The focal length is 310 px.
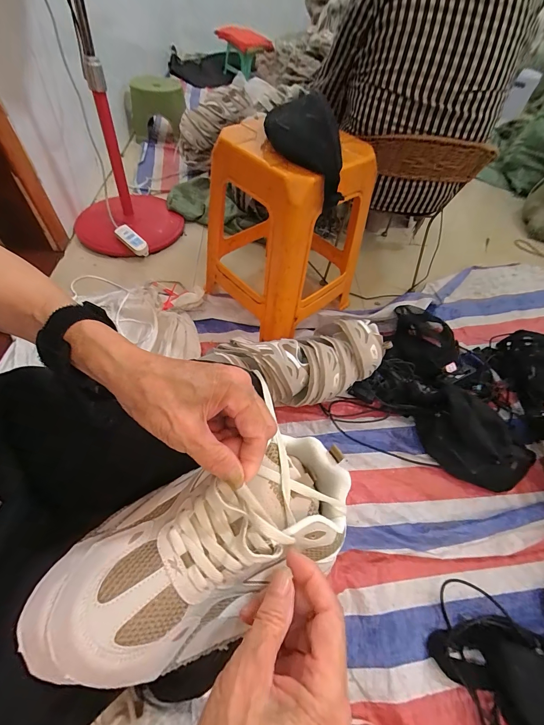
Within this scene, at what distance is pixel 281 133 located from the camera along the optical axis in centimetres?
61.2

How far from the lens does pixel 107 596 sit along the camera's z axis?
0.214 meters

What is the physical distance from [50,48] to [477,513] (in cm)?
166.0

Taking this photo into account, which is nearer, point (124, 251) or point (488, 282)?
point (124, 251)

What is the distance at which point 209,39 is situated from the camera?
69.19 inches

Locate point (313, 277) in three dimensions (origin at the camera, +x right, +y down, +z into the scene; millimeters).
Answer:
(154, -315, 1145)

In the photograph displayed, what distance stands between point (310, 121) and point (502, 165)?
1.810 meters

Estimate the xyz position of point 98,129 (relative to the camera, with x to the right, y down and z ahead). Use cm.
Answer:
(-53.9, -72.4, 96.1)

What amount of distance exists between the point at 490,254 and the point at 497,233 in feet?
0.393

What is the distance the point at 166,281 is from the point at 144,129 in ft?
3.404

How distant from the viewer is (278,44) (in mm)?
1699

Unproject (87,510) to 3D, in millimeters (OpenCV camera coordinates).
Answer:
(-178, 143, 298)

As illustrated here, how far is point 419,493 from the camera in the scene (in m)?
0.735

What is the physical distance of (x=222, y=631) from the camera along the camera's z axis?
245mm

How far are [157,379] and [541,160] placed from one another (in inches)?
92.58

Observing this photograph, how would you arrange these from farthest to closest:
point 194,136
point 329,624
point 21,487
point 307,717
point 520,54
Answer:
point 194,136 > point 520,54 > point 21,487 > point 329,624 > point 307,717

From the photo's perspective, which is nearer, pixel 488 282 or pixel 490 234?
pixel 488 282

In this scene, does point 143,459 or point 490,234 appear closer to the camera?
point 143,459

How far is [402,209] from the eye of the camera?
3.077 feet

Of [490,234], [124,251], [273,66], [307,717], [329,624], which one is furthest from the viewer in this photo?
[273,66]

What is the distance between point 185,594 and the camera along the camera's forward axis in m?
0.230

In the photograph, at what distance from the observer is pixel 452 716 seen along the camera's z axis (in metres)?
0.524

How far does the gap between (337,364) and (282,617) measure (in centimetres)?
61.4
